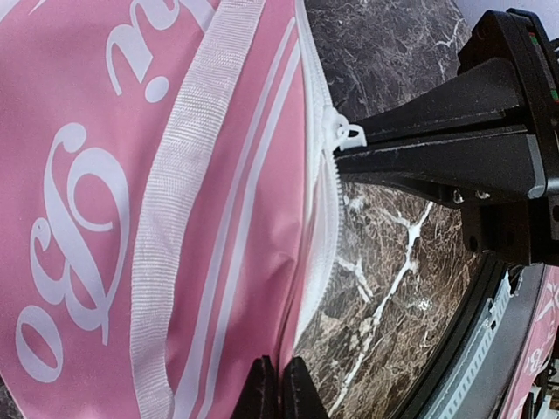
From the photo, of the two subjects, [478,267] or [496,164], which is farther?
[478,267]

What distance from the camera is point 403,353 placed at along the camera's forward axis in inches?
8.19

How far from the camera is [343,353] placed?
17.9 centimetres

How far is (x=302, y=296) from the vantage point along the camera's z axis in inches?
3.49

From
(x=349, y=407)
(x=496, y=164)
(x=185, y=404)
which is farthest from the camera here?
(x=349, y=407)

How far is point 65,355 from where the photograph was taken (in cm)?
9.4

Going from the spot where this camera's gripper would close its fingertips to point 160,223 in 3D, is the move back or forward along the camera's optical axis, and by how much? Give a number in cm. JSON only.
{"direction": "forward", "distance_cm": 2.6}

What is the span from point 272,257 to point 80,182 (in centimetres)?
8.4

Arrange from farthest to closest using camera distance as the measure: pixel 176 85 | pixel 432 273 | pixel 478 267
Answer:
pixel 478 267, pixel 432 273, pixel 176 85

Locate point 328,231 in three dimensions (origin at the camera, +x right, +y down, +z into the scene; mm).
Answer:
(18, 7, 92)

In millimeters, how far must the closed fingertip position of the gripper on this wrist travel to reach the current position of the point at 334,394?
115

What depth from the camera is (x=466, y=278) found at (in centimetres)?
26.3

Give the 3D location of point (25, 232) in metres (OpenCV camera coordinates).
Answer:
(-0.100, 0.009, 0.093)

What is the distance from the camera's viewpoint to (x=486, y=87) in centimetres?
7.4

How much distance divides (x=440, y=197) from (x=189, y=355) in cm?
12.6

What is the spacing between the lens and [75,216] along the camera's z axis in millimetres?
103

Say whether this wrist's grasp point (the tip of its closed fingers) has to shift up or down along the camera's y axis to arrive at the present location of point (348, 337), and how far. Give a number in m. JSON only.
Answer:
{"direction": "down", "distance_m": 0.030}

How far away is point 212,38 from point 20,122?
4.11 inches

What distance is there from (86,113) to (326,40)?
0.170m

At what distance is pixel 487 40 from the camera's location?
79 mm

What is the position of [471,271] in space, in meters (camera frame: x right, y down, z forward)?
(0.213, 0.065, 0.268)

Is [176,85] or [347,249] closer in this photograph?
[176,85]

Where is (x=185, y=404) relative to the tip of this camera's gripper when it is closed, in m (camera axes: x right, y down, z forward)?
(-0.040, 0.030, 0.016)

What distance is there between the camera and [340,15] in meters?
0.206

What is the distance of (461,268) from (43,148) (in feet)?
1.112

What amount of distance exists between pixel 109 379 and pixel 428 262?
23.9 centimetres
